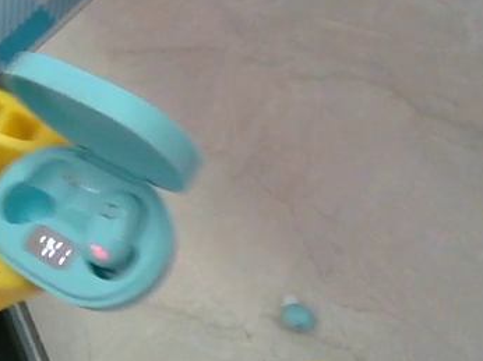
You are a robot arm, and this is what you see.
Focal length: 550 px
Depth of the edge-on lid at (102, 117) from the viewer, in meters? About 0.127 meters.
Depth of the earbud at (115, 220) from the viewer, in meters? About 0.148 meters.
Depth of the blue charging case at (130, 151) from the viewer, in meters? About 0.139 meters.
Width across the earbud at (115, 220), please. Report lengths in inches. About 0.5 inches.
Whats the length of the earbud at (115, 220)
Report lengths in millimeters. About 22 millimeters.
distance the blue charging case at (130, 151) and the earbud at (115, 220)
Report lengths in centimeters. About 2.1 centimeters.
